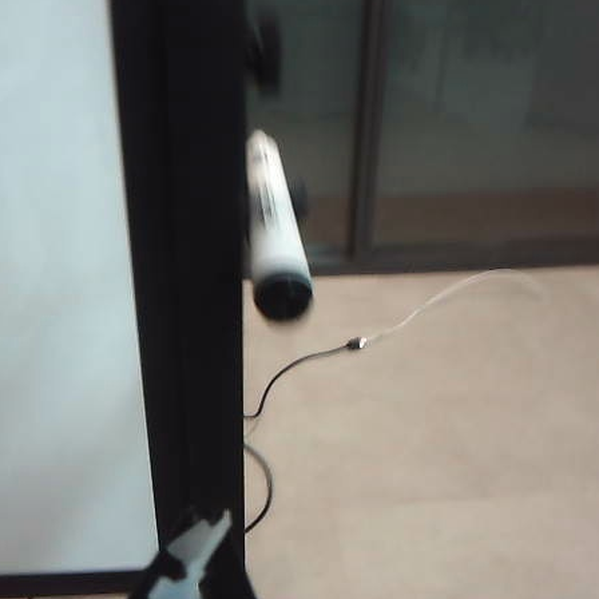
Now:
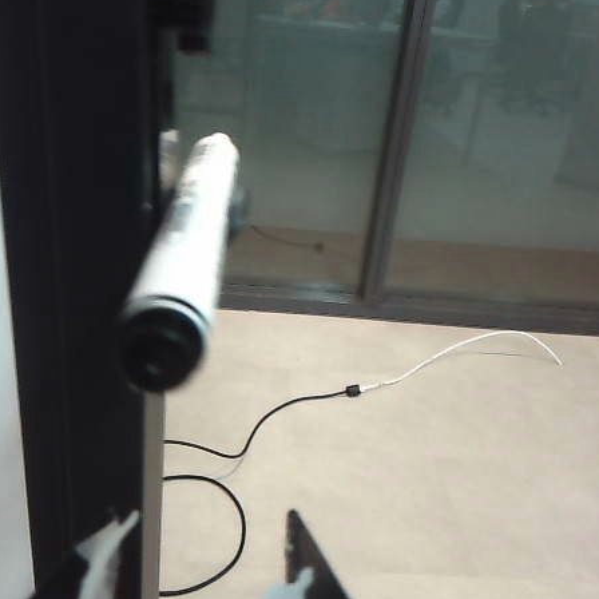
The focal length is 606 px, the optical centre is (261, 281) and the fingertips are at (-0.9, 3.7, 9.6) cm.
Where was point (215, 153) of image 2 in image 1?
[269, 153]
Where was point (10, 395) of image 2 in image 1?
[133, 360]
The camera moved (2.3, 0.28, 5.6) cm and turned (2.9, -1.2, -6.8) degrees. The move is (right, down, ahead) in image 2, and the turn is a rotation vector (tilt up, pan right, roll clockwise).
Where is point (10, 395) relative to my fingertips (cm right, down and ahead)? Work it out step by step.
In image 1: (133, 360)
Lens distortion: small
With the camera's turn undone = (133, 360) rotated by (-2.9, 1.2, 6.8) degrees = (135, 376)
Shift in x = 135 - 10 = 125 px
Pixels from centre = 135 - 261 = -126 px
Depth = (focal length * move right - pixels from centre * move ahead) / shift = (606 * 2.3 - (-126) * 5.6) / 125 = (1393.8 - (-705.6)) / 125 = 2099.4 / 125 = 16.8 cm
Right of the camera = (x - centre x) * depth / focal length = (10 - 261) * 16.8 / 606 = -7.0 cm
Down from the camera = (y - centre y) * depth / focal length = (395 - 281) * 16.8 / 606 = 3.2 cm
Offset = (right, down, depth) - fingertips = (-7.0, 3.2, 16.8) - (-0.9, 3.7, 9.6) = (-6.1, -0.5, 7.2) cm
If I closed now, would that point be between the fingertips? no
